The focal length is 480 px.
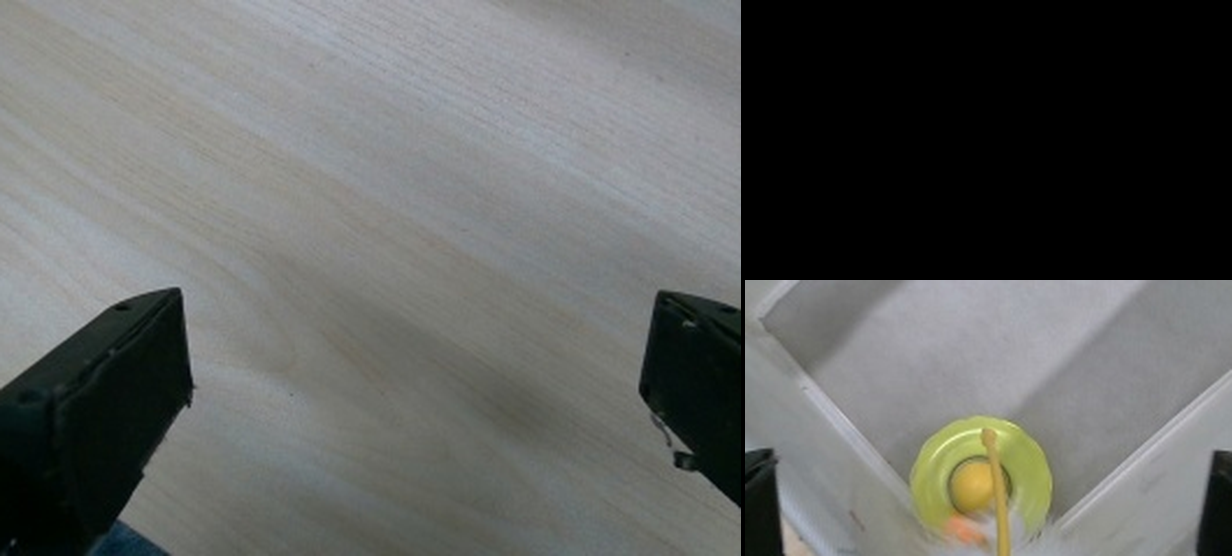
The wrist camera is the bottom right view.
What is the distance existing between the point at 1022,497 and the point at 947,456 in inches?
2.17

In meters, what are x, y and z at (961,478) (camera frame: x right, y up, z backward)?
(-0.018, -0.038, -0.300)

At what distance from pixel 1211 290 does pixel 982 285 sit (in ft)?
0.519

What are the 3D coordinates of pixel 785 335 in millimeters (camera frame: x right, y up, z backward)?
(-154, 62, -353)

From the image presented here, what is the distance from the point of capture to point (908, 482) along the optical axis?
336mm

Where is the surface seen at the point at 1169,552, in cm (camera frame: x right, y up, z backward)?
(5.9, -4.5, -15.9)

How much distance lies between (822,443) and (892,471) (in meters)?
0.085

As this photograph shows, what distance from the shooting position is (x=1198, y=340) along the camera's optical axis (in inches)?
13.52

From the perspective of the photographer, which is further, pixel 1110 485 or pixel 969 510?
pixel 1110 485

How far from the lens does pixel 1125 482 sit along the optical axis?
324 millimetres

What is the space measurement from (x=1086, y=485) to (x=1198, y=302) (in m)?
0.148

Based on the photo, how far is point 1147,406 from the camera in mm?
338

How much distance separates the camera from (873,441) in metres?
0.342

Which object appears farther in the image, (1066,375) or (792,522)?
(1066,375)

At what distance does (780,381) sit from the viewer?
0.982 feet

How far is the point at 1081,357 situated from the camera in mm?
345

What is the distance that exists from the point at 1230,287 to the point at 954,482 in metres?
0.234

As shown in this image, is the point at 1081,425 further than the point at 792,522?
Yes

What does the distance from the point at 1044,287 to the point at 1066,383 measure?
7.2 cm

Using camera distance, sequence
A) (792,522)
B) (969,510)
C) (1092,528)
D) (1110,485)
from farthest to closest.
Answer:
(1110,485) > (969,510) > (1092,528) > (792,522)

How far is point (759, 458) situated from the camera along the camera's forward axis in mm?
86

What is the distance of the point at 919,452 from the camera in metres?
0.340

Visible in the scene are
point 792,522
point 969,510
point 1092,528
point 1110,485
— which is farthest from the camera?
point 1110,485
